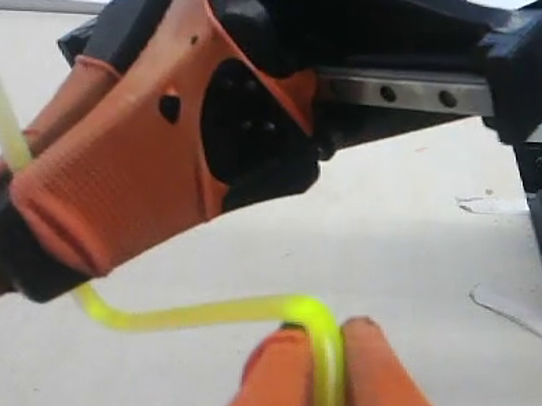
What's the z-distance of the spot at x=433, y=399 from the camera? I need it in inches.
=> 16.4 in
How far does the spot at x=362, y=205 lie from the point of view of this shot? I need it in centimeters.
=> 55.7 cm
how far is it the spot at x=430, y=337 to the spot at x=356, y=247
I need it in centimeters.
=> 9.6 cm
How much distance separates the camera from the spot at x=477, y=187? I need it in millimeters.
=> 577 mm
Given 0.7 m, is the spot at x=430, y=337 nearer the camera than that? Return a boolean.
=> true
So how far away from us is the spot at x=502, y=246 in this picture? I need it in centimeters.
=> 52.0 cm
